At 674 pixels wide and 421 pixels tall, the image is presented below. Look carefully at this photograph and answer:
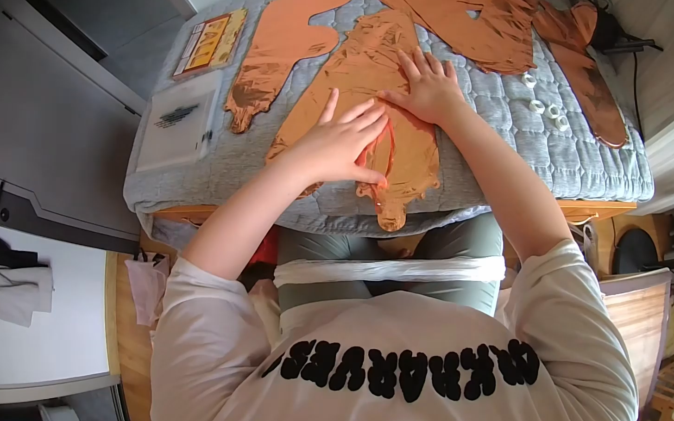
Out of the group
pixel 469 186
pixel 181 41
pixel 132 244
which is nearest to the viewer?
pixel 469 186

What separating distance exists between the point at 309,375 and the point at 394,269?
398 mm

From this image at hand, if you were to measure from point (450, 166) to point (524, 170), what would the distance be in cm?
12.0

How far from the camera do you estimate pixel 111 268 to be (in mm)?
1289

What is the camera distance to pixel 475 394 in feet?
0.65

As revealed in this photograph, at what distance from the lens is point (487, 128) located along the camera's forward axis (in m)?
0.34

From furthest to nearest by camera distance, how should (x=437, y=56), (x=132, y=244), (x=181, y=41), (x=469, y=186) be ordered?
(x=132, y=244)
(x=181, y=41)
(x=437, y=56)
(x=469, y=186)

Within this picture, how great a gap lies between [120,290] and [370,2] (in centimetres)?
180.3

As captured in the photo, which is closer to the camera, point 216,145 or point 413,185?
point 413,185

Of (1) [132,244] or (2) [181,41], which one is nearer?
(2) [181,41]

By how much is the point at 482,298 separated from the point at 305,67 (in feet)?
1.90

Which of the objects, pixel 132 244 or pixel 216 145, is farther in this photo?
pixel 132 244

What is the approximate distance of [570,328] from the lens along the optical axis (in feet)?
0.64

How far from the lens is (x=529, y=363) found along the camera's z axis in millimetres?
201

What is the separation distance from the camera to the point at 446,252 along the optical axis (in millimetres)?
600

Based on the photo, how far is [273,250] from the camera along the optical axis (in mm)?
677

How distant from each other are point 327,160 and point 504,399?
0.35 m

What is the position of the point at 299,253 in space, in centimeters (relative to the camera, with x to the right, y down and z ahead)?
(-9.0, 10.3, 67.5)

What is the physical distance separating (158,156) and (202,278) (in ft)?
1.03

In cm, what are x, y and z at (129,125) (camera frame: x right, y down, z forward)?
(-120.7, -49.3, 126.7)

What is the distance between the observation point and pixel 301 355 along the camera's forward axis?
11.18 inches

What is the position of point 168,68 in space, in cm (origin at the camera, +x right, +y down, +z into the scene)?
(-44.4, -37.2, 57.8)

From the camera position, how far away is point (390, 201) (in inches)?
15.95
